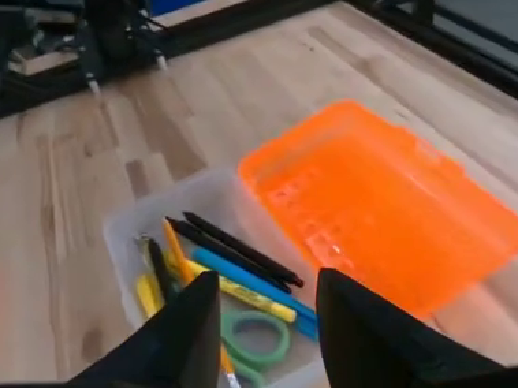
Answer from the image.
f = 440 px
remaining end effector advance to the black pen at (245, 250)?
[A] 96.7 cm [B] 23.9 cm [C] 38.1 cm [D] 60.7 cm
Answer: B
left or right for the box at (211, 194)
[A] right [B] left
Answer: B
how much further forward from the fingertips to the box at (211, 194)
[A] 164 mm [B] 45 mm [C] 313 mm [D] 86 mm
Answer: C
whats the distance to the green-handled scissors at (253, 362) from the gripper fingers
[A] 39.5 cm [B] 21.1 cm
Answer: B
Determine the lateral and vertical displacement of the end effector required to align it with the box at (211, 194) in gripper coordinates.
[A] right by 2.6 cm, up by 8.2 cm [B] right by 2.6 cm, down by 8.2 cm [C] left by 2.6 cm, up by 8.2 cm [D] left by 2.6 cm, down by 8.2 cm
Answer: D
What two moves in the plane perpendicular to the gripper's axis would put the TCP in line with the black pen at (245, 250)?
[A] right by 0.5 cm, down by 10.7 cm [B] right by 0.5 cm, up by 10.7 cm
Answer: A
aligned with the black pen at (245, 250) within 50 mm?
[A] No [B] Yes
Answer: A
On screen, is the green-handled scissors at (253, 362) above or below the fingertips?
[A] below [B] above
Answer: A
